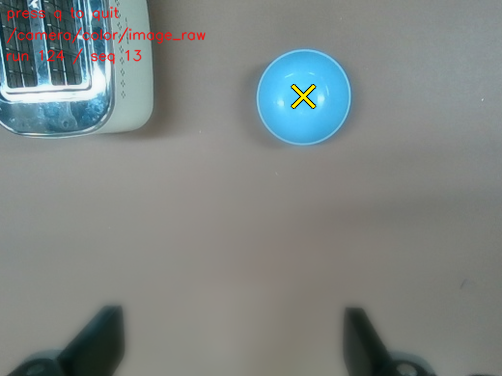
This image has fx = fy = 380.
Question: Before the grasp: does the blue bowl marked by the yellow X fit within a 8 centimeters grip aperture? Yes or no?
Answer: no

